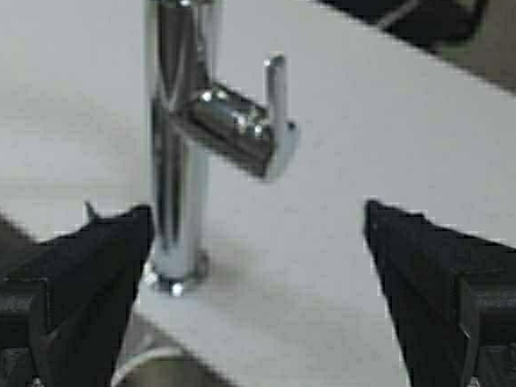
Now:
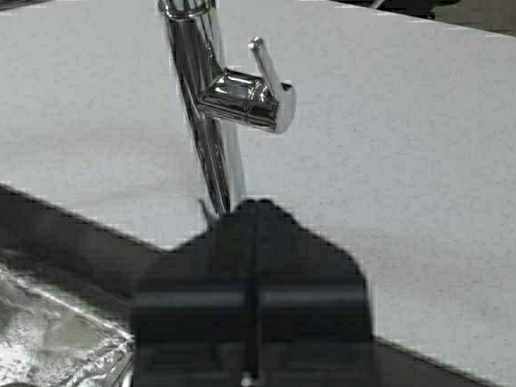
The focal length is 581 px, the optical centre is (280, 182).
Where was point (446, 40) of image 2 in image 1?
[463, 92]
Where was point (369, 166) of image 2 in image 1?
[353, 222]
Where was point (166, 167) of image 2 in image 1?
[111, 168]
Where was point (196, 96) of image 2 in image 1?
[170, 107]
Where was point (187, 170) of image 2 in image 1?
[136, 177]
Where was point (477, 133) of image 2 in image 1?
[481, 211]
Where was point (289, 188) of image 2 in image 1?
[253, 228]
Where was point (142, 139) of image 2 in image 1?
[90, 124]
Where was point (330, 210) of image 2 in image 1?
[297, 267]
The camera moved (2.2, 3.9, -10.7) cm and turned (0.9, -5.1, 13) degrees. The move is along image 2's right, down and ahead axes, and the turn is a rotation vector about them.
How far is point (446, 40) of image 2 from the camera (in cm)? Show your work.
Match in image 1: (463, 92)
Lens distortion: small
With the camera's turn undone = (463, 92) rotated by (-0.9, 5.1, -13) degrees = (496, 53)
Disparity in x = 496 - 446 = 50 px
Pixels from centre = 496 - 280 = 216 px
Depth = (focal length * move right - pixels from centre * move ahead) / disparity = (581 * 2.2 - 216 * (-10.7)) / 50 = (1278.2 - (-2311.2)) / 50 = 3589.4 / 50 = 71.8 cm
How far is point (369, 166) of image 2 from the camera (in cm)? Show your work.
Match in image 1: (353, 222)
Lens distortion: small
With the camera's turn undone = (353, 222) rotated by (-0.9, 5.1, -13) degrees = (414, 208)
Disparity in x = 414 - 369 = 45 px
Pixels from centre = 414 - 280 = 134 px
Depth = (focal length * move right - pixels from centre * move ahead) / disparity = (581 * 2.2 - 134 * (-10.7)) / 45 = (1278.2 - (-1433.8)) / 45 = 2712 / 45 = 60.3 cm
